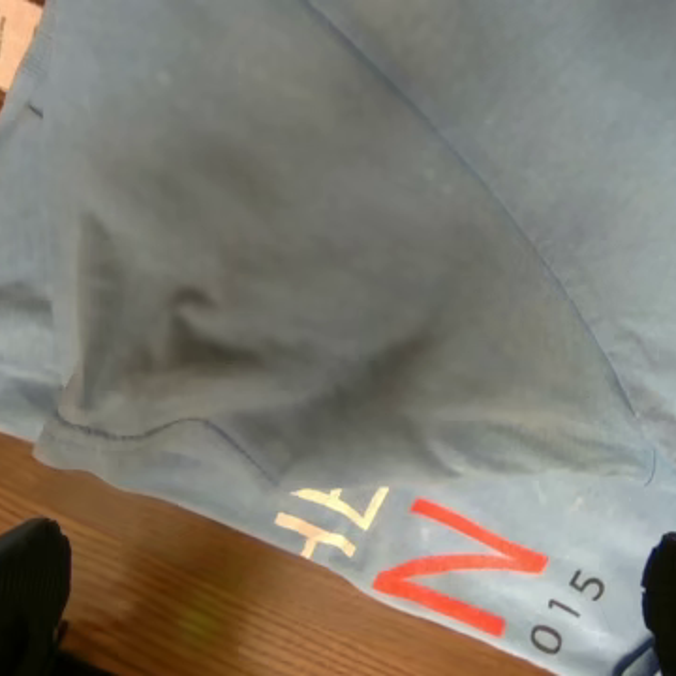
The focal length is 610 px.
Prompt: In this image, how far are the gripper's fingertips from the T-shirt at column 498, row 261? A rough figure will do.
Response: 4 inches

